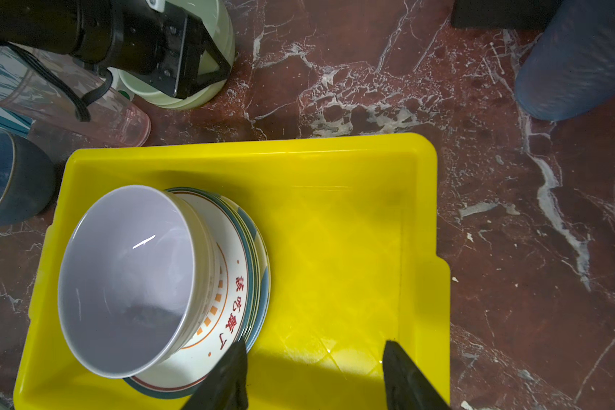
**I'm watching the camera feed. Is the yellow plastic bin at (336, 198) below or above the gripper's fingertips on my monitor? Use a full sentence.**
The yellow plastic bin at (336, 198) appears above the gripper's fingertips in the camera image.

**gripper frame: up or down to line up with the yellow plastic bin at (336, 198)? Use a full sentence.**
To aim directly at the yellow plastic bin at (336, 198), the end effector must shift, in its own frame, down.

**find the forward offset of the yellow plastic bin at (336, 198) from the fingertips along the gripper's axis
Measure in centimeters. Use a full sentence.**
The approach-axis offset between the TCP and the yellow plastic bin at (336, 198) is 18.7 cm.

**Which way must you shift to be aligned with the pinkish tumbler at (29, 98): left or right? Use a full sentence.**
From the hand's current position, the pinkish tumbler at (29, 98) is to the left.

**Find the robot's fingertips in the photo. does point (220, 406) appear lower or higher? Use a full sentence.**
In the photo, point (220, 406) appears lower than the robot's fingertips.

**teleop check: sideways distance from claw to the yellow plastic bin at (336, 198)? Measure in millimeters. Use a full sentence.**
Compared with the fingertips, the yellow plastic bin at (336, 198) sits off to the side by 30 mm to the right.

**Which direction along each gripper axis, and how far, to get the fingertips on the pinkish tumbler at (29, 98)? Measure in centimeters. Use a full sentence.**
The hand-frame displacement from the fingertips to the pinkish tumbler at (29, 98) is 28.9 cm to the left, 7.2 cm up and 21.7 cm forward.

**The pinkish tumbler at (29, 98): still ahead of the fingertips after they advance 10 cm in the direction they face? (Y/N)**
Y

